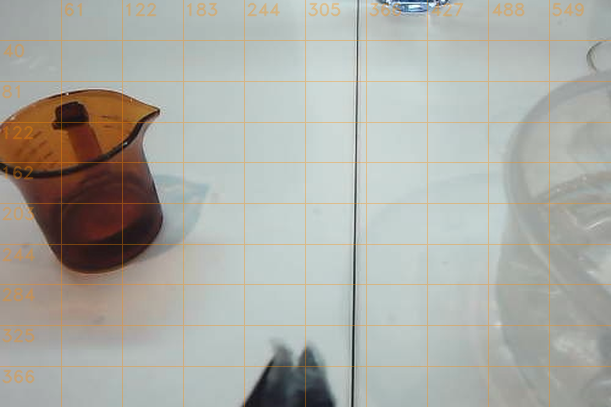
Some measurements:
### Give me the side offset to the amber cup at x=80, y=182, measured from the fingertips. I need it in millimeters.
Left by 97 millimetres

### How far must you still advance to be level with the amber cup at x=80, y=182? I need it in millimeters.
Roughly 111 millimetres

